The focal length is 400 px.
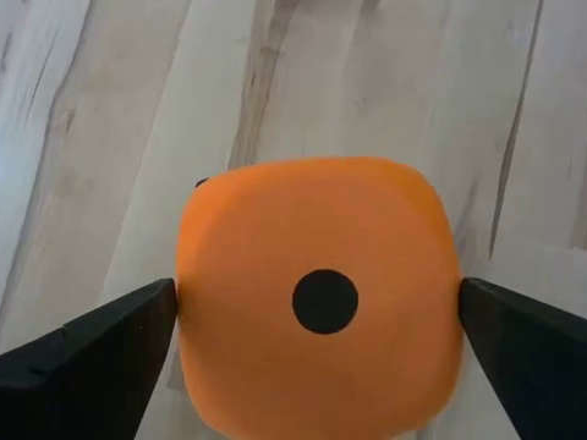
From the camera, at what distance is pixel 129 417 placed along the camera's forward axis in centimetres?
8.0

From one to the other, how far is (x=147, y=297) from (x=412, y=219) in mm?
70

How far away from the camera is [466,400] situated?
176mm

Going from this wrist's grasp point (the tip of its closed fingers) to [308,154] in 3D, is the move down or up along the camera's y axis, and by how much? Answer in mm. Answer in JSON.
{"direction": "up", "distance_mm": 52}

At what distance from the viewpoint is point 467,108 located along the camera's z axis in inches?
7.61

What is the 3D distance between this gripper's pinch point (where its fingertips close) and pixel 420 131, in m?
0.12

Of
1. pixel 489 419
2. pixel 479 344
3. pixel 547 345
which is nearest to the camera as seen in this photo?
pixel 547 345

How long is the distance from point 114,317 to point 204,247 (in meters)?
0.03

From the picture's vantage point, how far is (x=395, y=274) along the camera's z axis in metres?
0.10

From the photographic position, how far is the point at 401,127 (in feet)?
0.64

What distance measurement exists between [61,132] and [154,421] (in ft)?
0.50

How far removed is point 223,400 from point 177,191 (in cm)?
11.6

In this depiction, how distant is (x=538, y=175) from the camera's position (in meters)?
0.19

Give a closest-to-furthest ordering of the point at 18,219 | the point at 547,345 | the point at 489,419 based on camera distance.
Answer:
the point at 547,345
the point at 489,419
the point at 18,219

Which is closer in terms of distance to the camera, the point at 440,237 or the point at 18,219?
the point at 440,237

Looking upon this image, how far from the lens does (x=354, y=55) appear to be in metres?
0.20

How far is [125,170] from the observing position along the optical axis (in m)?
0.20

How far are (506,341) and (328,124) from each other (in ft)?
0.44

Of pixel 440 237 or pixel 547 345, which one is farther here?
pixel 440 237

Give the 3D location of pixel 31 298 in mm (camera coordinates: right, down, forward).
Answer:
(-131, 39, 192)

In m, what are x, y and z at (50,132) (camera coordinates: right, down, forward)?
(-0.127, -0.046, 0.203)

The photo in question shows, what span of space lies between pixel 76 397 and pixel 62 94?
19.2 cm

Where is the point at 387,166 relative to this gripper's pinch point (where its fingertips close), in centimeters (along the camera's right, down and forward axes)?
(1.9, -3.5, 0.2)

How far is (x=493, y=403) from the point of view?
0.18 m

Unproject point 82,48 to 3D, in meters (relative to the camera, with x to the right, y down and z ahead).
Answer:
(-0.113, -0.092, 0.208)

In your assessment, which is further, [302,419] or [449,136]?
[449,136]

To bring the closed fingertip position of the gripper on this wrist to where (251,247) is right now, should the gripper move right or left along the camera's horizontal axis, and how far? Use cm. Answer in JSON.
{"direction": "left", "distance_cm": 1.9}
